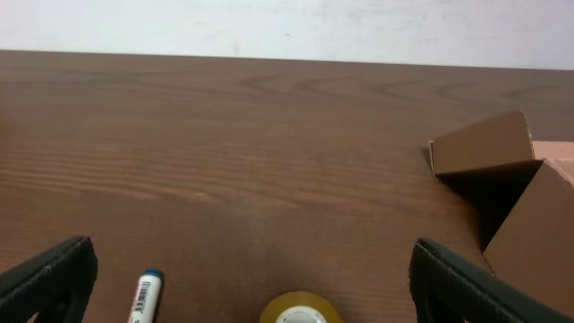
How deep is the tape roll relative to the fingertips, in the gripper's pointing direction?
7.4 cm.
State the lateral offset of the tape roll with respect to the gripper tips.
3.5 cm right.
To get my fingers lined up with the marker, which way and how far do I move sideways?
6.7 cm left.
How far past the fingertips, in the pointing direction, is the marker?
7.9 cm.
